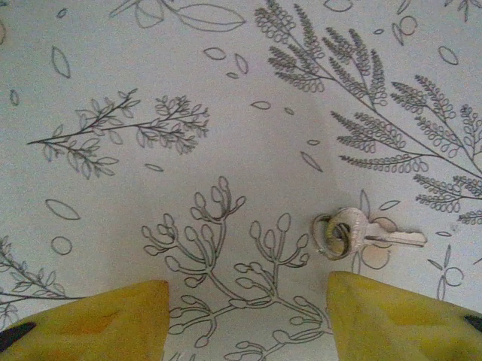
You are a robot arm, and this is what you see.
Looking through the wrist camera, the vertical separation between the gripper's forward line and the small silver key is 1.6 centimetres up.
The small silver key is positioned to the gripper's right.
For the fingertips to be even with the small silver key, the arm must advance 0.9 centimetres.
